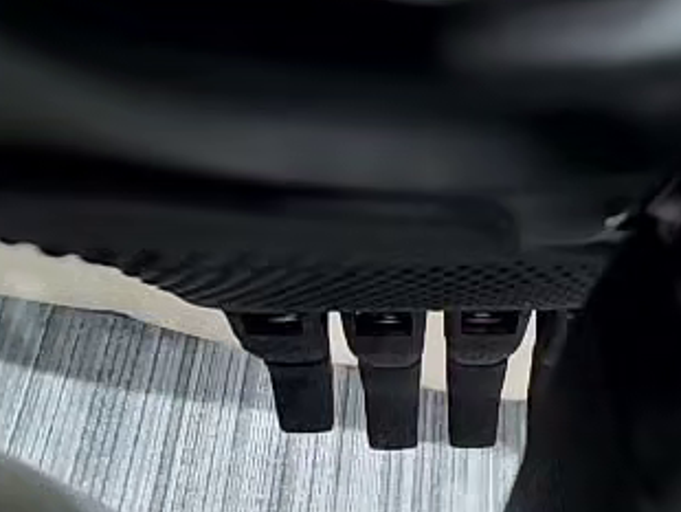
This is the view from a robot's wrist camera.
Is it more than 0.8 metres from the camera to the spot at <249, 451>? no
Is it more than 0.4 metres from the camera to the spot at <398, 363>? no
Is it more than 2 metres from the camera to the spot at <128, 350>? no
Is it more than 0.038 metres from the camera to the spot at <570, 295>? yes
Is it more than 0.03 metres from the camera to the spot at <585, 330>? yes
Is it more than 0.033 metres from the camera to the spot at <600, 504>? yes
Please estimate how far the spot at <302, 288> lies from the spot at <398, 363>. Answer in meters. 0.065
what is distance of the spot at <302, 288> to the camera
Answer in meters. 0.087
